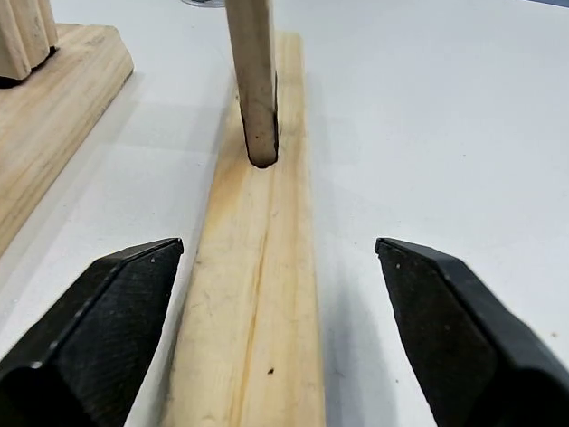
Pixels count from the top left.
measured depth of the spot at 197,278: 8.0 centimetres
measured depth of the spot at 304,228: 9.1 centimetres
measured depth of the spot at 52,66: 13.0 centimetres
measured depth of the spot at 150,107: 16.3 centimetres
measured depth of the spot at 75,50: 14.2 centimetres
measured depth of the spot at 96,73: 14.4 centimetres
